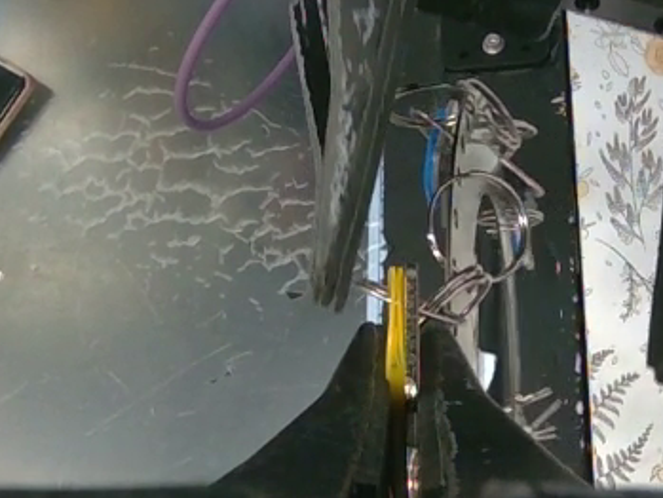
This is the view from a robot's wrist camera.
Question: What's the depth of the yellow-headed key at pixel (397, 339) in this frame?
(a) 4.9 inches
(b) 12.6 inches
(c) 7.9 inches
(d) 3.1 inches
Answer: (a) 4.9 inches

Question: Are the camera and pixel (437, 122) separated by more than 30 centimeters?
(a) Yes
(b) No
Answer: (a) Yes

